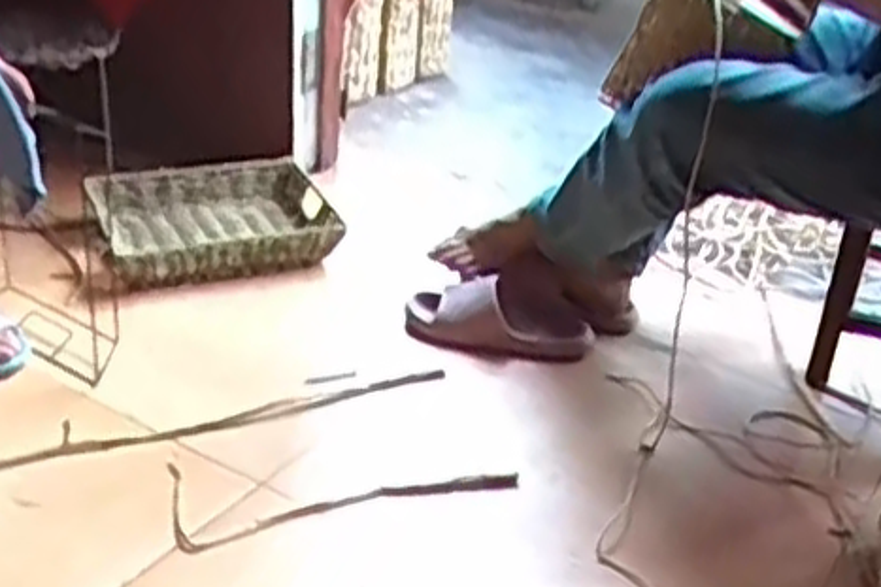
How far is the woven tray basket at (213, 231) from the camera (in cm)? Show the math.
Edges: (101, 235), (335, 210)
Actual size ≈ 36.7 cm
Size in pixels = √((335 − 101)² + (235 − 210)²) = 235 px
Focal length ≈ 1180 px
Distance from the camera = focal length × actual size / size in pixels = 1180 × 36.7 / 235 = 184.3 cm
